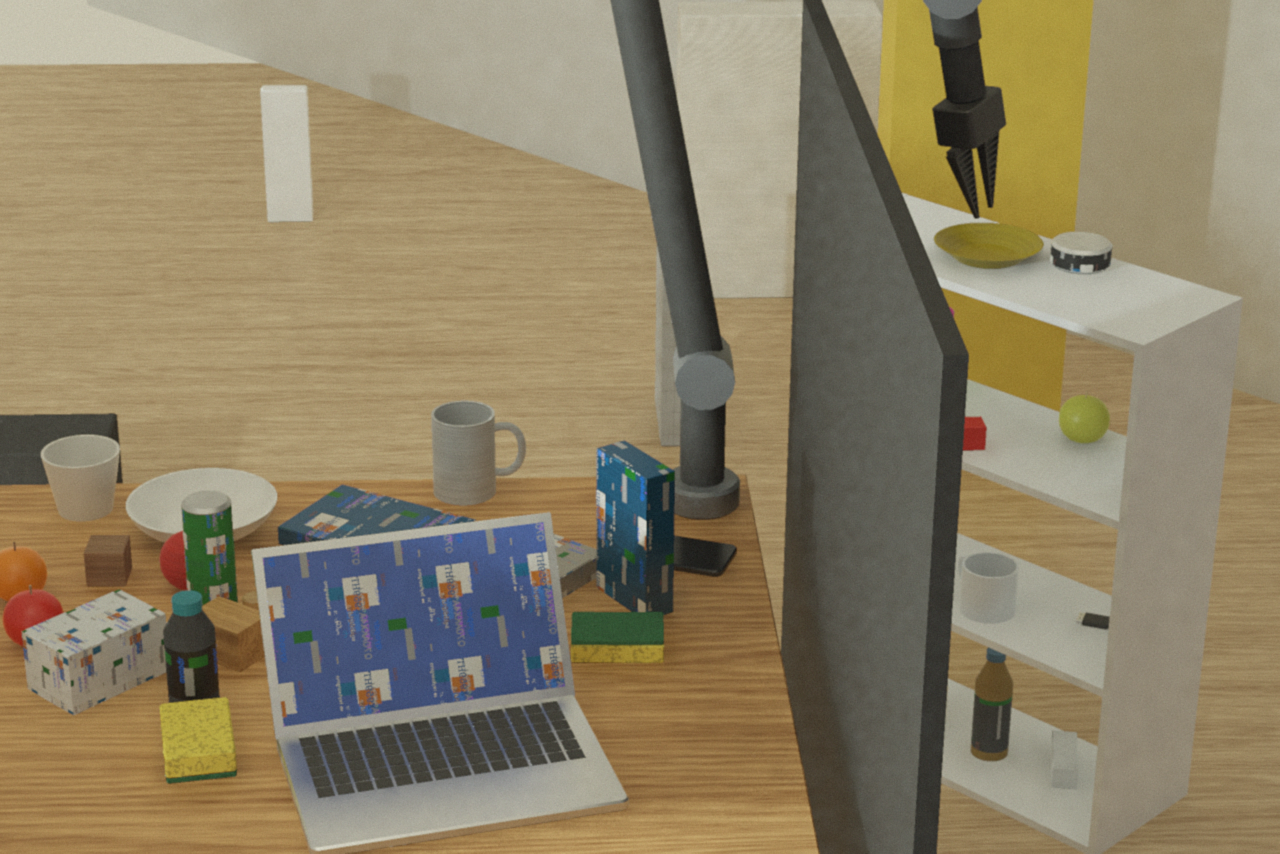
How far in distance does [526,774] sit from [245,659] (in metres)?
0.373

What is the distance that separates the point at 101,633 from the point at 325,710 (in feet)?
0.826

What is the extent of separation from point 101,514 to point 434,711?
2.034 feet

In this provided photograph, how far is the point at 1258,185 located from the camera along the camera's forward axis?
16.559 feet

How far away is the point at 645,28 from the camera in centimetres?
278.4

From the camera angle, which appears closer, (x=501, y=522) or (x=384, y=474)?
(x=501, y=522)

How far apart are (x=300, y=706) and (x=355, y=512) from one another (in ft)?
1.497

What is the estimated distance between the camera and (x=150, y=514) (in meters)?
2.986

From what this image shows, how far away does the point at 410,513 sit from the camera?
2976 millimetres

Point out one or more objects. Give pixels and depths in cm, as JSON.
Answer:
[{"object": "can", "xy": [209, 545], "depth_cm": 274.7}, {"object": "bottle", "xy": [190, 651], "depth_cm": 258.4}]

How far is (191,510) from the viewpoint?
273.5 centimetres

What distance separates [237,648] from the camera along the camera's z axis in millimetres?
2676

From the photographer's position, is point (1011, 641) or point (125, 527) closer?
point (125, 527)

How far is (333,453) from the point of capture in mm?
4924

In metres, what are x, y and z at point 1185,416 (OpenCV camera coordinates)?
(0.742, -0.014, 3.511)

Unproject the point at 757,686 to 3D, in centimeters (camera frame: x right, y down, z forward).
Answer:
(12.1, 26.8, 266.9)

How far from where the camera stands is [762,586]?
112.88 inches

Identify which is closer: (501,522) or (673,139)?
(501,522)
